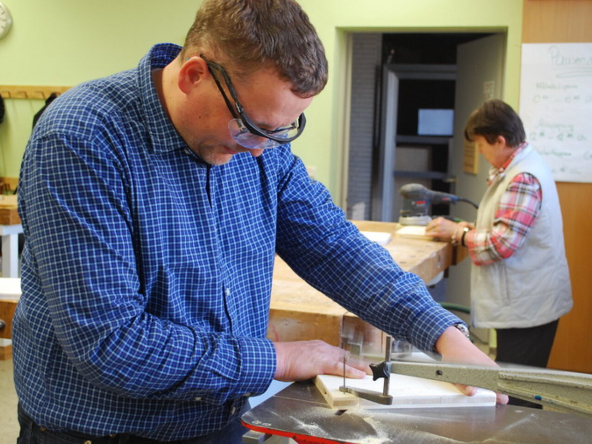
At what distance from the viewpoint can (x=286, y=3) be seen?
3.92 ft

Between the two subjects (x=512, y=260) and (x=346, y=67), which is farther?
(x=346, y=67)

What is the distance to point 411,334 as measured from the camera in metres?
1.53

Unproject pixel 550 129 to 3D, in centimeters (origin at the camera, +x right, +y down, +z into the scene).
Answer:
(159, -58, 456)

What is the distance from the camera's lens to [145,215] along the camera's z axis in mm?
1229

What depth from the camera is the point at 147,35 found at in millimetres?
5813

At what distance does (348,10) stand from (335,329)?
11.8ft

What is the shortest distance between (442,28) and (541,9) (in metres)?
0.78

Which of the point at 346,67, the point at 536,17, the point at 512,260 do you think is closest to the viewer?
the point at 512,260

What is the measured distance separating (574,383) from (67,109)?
97 centimetres

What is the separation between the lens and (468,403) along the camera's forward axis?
1.43m

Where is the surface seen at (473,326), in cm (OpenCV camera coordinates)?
(86, 50, 351)

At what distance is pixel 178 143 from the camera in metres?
1.28

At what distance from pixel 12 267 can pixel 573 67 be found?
12.2ft

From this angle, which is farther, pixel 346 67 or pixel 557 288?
pixel 346 67

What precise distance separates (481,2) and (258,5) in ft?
13.6

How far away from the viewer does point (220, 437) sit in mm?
1456

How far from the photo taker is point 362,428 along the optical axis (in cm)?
129

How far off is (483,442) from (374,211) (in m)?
6.74

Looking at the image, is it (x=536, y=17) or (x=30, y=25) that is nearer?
(x=536, y=17)

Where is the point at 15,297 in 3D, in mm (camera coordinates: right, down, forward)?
(-935, 252, 2399)

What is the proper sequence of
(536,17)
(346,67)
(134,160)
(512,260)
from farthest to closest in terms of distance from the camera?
1. (346,67)
2. (536,17)
3. (512,260)
4. (134,160)

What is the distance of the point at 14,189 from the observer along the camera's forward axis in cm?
629
